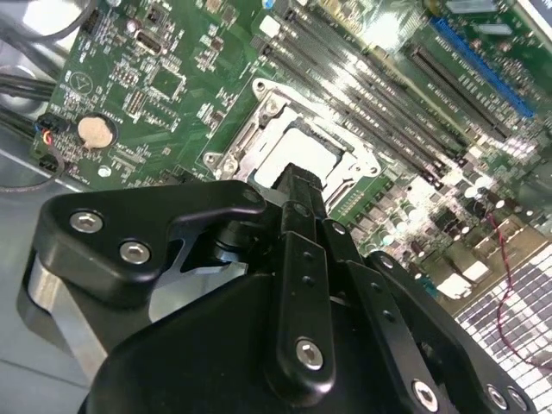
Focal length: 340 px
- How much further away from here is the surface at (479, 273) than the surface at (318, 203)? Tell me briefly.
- Depth difference is 10.6 centimeters.
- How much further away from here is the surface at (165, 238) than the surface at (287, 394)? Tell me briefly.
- Depth difference is 2.0 centimeters.
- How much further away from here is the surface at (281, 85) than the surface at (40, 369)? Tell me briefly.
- Depth difference is 7.1 centimeters.
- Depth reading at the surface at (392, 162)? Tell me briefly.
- 23.4 centimeters or so.
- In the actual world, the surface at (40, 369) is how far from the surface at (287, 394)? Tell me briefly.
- Somewhere around 12.4 centimeters.
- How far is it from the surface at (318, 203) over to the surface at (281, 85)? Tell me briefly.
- It's about 9.3 centimeters.
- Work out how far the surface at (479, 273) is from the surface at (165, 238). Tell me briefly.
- My estimate is 25.0 centimeters.
